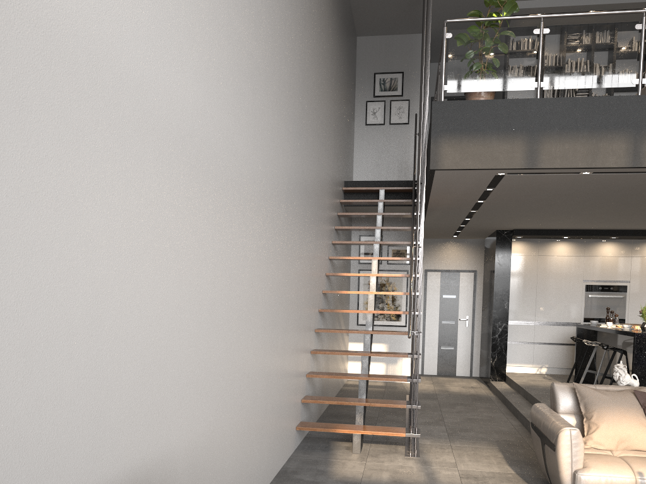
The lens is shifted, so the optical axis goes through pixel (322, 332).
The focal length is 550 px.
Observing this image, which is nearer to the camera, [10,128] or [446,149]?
[10,128]

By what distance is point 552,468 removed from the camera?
3998 millimetres

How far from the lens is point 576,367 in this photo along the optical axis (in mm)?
8482

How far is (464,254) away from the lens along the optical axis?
10.6 m

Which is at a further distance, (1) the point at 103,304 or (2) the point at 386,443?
(2) the point at 386,443

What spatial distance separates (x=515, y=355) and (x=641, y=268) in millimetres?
2475

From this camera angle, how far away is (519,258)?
942 centimetres

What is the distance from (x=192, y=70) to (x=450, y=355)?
8872 millimetres

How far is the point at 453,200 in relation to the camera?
6484 millimetres

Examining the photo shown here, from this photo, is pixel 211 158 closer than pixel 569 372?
Yes

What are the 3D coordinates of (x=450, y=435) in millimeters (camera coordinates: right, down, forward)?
(1394, 1129, 6028)

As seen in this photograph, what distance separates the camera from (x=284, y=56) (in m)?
4.36

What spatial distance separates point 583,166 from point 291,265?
267cm

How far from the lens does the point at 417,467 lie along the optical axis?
4833 mm

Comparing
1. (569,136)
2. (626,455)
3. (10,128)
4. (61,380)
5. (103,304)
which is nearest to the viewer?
(10,128)

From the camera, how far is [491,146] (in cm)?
488

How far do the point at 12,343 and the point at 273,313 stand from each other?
2.85 meters

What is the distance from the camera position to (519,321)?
948 centimetres

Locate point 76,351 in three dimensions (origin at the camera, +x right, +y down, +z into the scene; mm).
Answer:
(-779, 62, 1741)

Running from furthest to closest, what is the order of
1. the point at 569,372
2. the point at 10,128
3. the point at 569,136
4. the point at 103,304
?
the point at 569,372
the point at 569,136
the point at 103,304
the point at 10,128

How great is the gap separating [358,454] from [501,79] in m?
3.64

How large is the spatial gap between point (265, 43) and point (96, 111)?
2.39m

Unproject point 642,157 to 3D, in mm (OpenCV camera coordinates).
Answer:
(2722, -1483, 4703)
